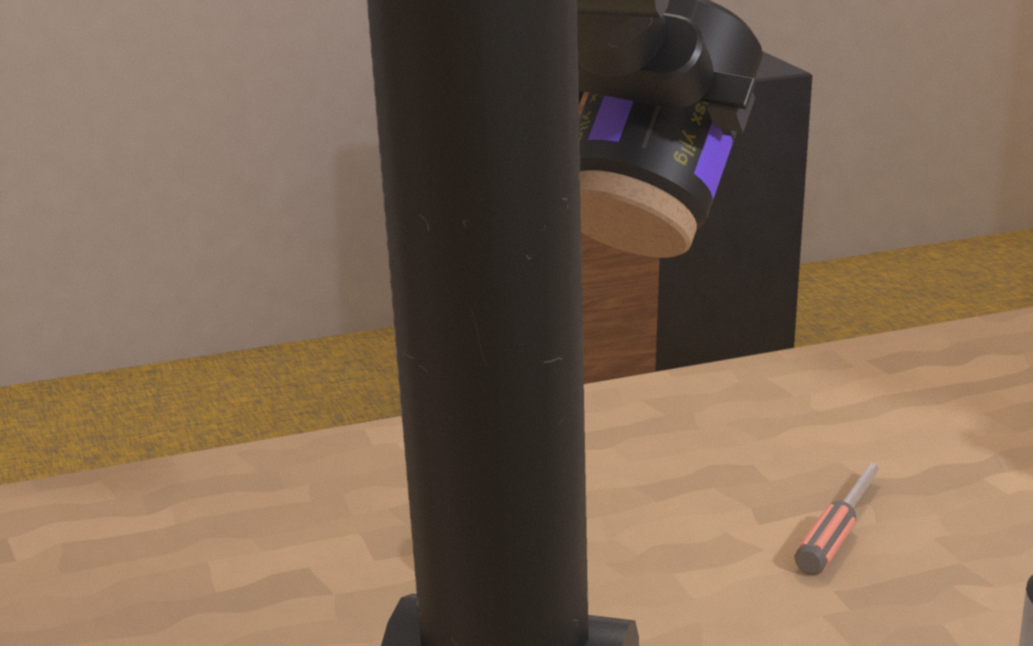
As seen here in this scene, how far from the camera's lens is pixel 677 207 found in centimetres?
104.2

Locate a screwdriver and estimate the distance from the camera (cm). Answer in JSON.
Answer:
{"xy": [831, 528], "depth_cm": 129.1}

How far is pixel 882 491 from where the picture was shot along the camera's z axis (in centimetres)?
139.1

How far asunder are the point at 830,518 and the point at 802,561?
0.048m

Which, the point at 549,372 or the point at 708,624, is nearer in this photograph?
the point at 549,372

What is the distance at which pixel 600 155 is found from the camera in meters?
1.042

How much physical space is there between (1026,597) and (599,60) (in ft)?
1.259

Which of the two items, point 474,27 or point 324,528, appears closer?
point 474,27

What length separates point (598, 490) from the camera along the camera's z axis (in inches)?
54.69

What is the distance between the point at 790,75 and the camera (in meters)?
3.384

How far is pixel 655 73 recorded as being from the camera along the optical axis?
0.986 m

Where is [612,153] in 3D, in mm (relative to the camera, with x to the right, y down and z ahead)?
(53, -93, 1039)

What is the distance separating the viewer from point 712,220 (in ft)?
11.239

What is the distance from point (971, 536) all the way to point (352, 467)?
17.93 inches

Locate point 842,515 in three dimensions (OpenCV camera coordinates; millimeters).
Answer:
(226, 134, 1309)

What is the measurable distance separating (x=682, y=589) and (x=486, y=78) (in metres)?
0.713

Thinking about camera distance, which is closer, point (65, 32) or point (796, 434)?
point (796, 434)

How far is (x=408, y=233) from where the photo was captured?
0.646 metres
